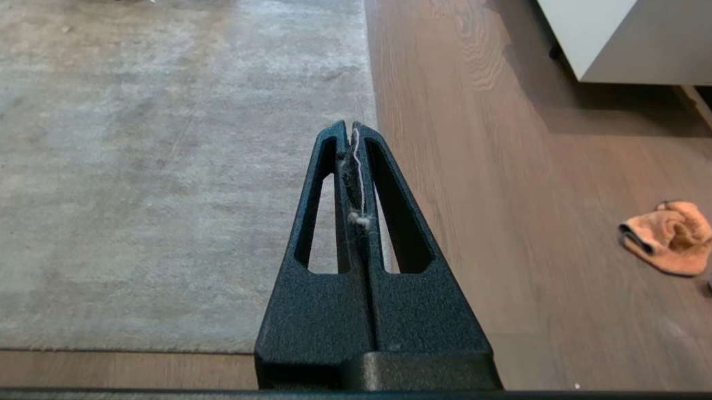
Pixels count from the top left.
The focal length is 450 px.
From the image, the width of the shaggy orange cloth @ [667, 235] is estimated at 141mm.
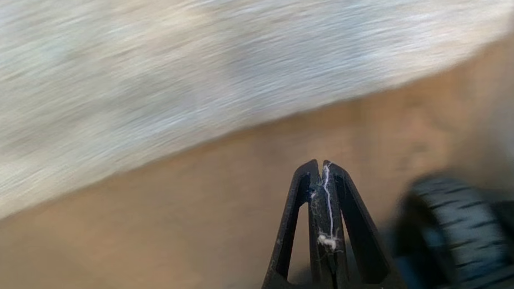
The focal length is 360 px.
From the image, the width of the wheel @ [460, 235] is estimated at 85mm.
